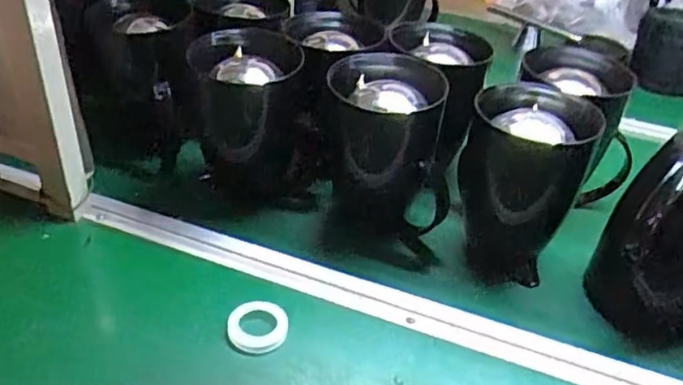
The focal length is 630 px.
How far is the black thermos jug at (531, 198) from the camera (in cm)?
70.0
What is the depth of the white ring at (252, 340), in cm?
61.8
